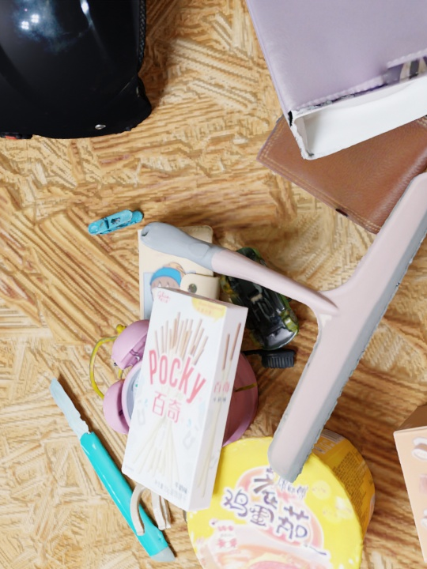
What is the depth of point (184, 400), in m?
0.55
